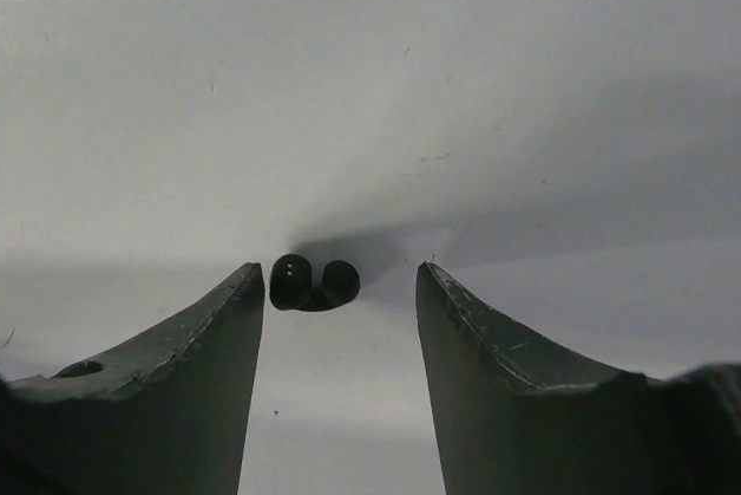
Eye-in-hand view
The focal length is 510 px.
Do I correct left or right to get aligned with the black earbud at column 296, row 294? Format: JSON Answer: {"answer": "left"}
